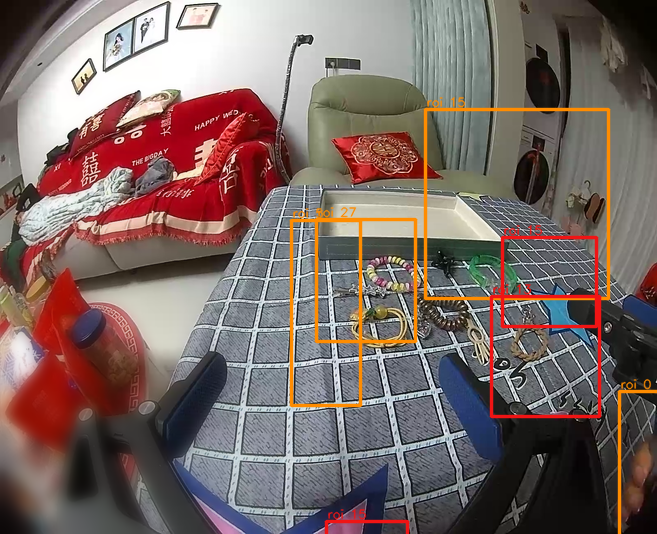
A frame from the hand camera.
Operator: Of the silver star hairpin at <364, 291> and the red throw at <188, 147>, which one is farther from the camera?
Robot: The red throw.
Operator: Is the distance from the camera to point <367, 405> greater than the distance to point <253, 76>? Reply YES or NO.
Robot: NO.
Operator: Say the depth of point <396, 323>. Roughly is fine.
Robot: 25 centimeters.
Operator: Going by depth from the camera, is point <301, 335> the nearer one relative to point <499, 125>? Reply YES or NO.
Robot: YES.
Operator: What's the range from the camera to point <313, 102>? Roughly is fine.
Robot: 118 centimeters.
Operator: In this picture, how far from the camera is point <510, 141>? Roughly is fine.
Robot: 106 centimeters.
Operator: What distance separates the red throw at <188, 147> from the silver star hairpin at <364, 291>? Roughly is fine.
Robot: 161 centimeters.
